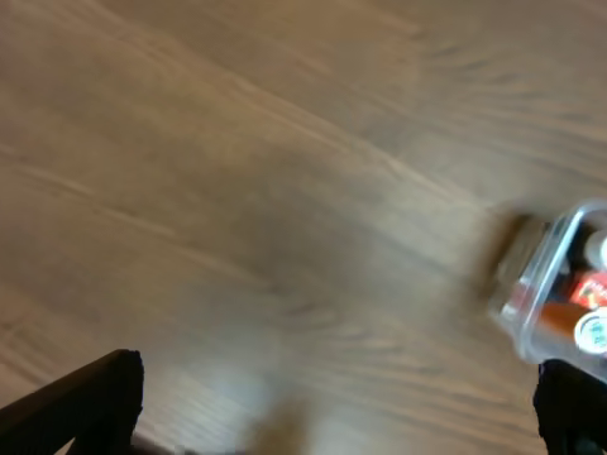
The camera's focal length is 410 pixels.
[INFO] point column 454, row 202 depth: 15.2 in
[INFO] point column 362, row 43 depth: 15.3 in
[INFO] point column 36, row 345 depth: 16.6 in
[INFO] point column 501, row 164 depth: 15.0 in
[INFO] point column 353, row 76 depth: 15.4 in
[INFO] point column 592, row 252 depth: 10.8 in
